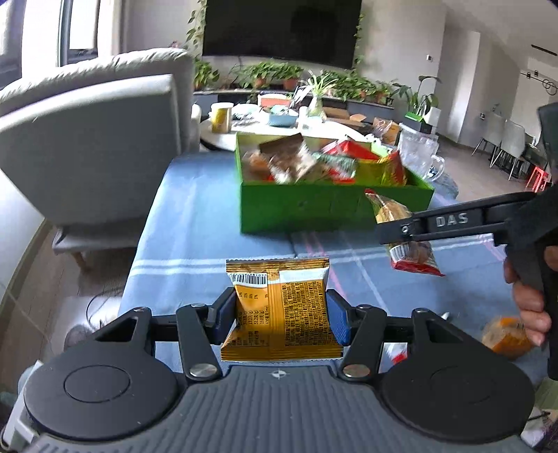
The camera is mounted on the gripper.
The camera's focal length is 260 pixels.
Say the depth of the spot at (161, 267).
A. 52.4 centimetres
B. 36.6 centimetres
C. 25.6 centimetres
C
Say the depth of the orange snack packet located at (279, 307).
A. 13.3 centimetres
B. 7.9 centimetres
A
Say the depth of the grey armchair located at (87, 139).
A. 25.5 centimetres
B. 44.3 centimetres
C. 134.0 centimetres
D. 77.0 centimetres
B
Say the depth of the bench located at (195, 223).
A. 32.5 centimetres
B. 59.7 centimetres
A
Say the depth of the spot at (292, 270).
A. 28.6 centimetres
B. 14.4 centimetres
B
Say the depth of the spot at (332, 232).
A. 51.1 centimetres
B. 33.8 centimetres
B
